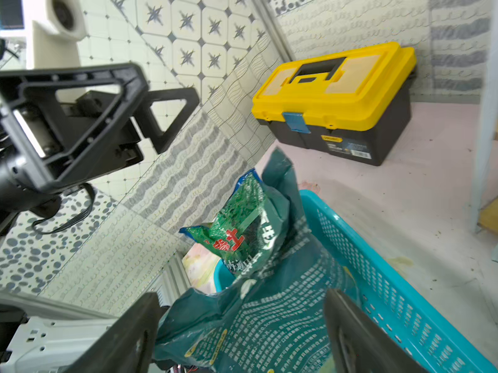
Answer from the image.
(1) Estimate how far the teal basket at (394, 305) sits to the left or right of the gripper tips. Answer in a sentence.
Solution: For the fingers to line up with the teal basket at (394, 305), the hand should shift 0.215 m to the right.
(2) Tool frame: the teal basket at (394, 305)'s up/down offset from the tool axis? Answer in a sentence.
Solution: In the gripper frame, the vertical correction needed to align with the teal basket at (394, 305) is 0.185 m down.
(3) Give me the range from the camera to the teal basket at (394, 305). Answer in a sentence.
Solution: The range from the camera to the teal basket at (394, 305) is 0.291 m.
